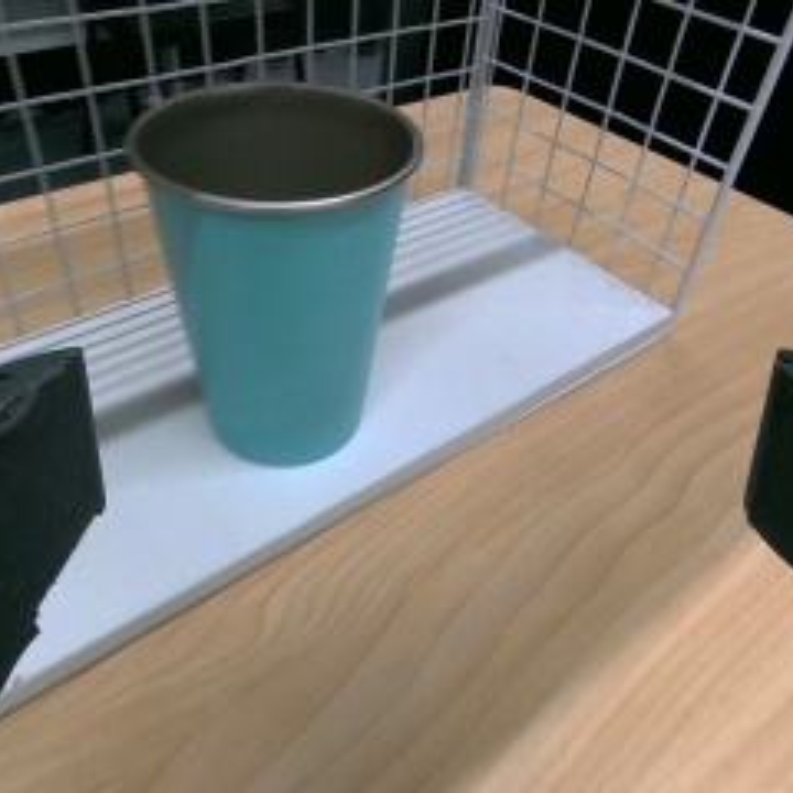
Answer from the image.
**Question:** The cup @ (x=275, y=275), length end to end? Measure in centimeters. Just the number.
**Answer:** 12.4

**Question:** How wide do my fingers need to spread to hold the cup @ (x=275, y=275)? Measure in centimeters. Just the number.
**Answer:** 6.8

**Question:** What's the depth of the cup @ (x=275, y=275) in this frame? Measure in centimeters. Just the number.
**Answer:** 20.1

